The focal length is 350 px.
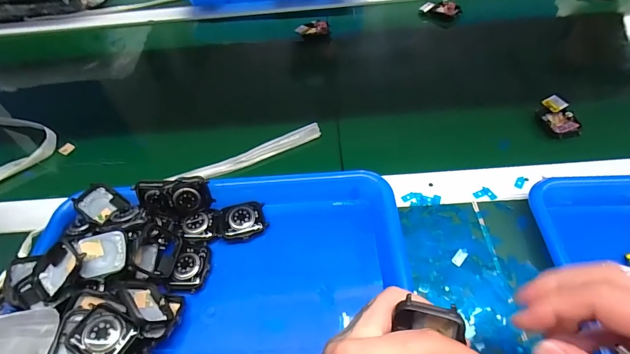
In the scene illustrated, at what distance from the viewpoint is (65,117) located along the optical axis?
187.4 cm

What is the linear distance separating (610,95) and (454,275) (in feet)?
3.392

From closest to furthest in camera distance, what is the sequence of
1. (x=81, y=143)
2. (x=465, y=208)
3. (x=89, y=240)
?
(x=89, y=240) → (x=465, y=208) → (x=81, y=143)

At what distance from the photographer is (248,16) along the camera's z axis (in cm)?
63.7

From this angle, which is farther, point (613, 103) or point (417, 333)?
point (613, 103)

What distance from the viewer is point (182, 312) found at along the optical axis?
0.298 meters

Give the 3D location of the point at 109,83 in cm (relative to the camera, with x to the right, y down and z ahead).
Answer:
(-119.7, -54.4, 206.1)

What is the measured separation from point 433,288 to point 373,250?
60 millimetres

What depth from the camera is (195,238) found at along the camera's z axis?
0.337m

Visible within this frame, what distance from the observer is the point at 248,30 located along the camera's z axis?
28.13 inches

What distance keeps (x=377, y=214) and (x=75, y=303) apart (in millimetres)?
259

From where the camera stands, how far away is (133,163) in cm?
228.1

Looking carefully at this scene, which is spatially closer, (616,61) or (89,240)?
(89,240)

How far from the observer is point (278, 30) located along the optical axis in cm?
71.6

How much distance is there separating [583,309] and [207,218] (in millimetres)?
296

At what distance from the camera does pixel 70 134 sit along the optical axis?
1914mm

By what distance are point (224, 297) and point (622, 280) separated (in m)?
0.278

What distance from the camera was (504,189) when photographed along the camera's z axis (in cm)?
36.1

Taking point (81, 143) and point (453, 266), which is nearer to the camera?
point (453, 266)

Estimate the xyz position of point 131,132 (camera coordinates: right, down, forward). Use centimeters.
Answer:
(-116.4, -28.1, 224.3)

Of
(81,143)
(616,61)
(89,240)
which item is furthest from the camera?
(81,143)

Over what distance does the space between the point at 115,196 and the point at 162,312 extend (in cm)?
13.0

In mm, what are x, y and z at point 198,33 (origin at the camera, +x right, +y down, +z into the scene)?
(-230, -283, 695)
